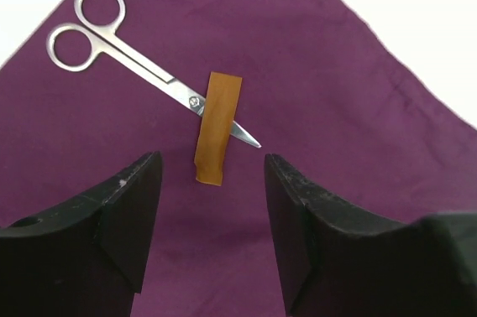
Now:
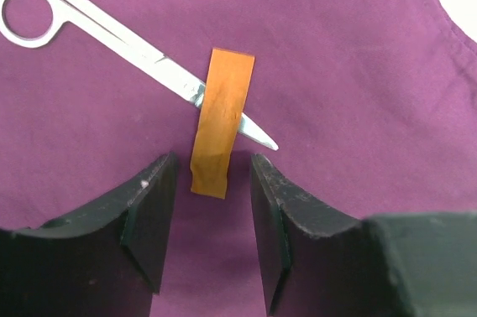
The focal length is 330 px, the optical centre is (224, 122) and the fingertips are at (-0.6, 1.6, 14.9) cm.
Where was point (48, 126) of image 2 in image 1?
[84, 130]
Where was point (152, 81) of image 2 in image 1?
[165, 96]
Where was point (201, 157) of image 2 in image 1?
[202, 154]
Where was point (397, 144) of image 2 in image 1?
[351, 143]
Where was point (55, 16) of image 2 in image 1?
[92, 48]
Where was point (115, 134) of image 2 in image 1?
[136, 136]
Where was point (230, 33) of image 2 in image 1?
[223, 60]
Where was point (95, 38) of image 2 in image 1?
[122, 64]
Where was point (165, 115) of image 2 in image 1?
[175, 122]
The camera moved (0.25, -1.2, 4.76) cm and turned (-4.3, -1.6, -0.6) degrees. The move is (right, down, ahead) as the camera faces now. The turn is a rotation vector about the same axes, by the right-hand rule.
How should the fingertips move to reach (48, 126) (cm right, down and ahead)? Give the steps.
Same point in image 1: (84, 130)
Lens distortion: small
Corrected for the turn = (84, 130) rotated by (4.3, 1.6, 0.6) degrees = (95, 104)
Shift in x = 95 - 48 = 47 px
Pixels from centre = 95 - 224 = -129 px
Depth = (focal length × move right - pixels from centre × move ahead) / shift = (330 × 0.25 - (-129) × 4.76) / 47 = (82.5 - (-614.04)) / 47 = 696.54 / 47 = 14.8 cm
Right of the camera = (x - centre x) × depth / focal length = (48 - 224) × 14.8 / 330 = -7.9 cm
Down from the camera = (y - centre y) × depth / focal length = (126 - 122) × 14.8 / 330 = 0.2 cm
From the fingertips = (right, down, depth) - fingertips = (-7.9, 0.2, 14.8) - (-0.6, 1.6, 14.9) = (-7.3, -1.4, -0.1) cm
Is that point where the fingertips would close? no
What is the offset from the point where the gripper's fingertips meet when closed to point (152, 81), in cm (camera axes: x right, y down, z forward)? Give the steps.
Same point in image 1: (165, 96)
Lens distortion: small
Corrected for the turn = (165, 96) rotated by (4.3, 1.6, 0.6) degrees = (174, 70)
Shift in x = 174 - 152 = 22 px
Pixels from centre = 174 - 224 = -50 px
Depth = (focal length × move right - pixels from centre × move ahead) / shift = (330 × 0.25 - (-50) × 4.76) / 22 = (82.5 - (-238)) / 22 = 320.5 / 22 = 14.6 cm
Right of the camera = (x - centre x) × depth / focal length = (152 - 224) × 14.6 / 330 = -3.2 cm
Down from the camera = (y - centre y) × depth / focal length = (81 - 122) × 14.6 / 330 = -1.8 cm
From the fingertips = (right, down, depth) - fingertips = (-3.2, -1.8, 14.6) - (-0.6, 1.6, 14.9) = (-2.6, -3.4, -0.3) cm
Is that point where the fingertips would close? no
